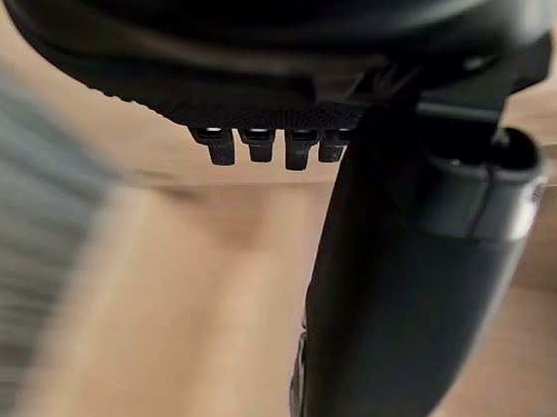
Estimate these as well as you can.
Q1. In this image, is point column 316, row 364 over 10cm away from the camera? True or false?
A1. False

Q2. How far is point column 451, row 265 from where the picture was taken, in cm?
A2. 4.9

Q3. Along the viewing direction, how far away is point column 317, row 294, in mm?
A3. 68

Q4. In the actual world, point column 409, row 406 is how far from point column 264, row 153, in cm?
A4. 12.0

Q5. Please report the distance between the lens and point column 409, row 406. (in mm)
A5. 63

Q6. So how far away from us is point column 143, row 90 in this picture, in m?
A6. 0.057

